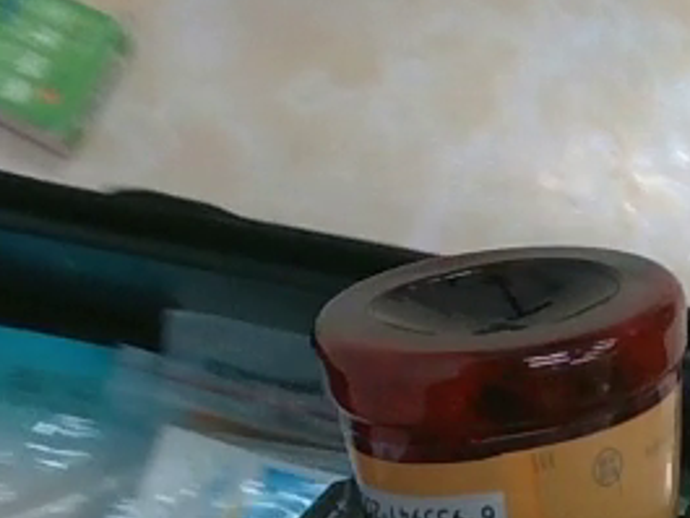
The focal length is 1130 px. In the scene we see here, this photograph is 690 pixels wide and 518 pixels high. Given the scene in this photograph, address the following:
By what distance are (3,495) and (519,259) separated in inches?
6.46

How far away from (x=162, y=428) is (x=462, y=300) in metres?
0.152

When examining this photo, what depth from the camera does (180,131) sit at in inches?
12.58

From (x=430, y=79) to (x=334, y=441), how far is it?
109mm

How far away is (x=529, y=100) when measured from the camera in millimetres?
311

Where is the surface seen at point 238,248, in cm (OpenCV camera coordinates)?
(-1.9, -0.2, 21.8)

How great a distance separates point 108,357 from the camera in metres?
0.282

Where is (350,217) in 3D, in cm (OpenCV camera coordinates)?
(0.3, -1.1, 30.8)

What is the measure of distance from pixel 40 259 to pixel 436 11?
0.438ft

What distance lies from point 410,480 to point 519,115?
0.674 feet

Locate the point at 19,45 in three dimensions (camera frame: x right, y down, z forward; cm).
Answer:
(-8.1, -5.4, 31.1)

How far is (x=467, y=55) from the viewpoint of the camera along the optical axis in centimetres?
31.7

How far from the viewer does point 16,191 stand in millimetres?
227

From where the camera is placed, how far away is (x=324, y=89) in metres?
0.318

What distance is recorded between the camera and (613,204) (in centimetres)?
30.0

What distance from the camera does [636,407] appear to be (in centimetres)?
11.7

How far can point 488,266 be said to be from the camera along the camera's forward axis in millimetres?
144
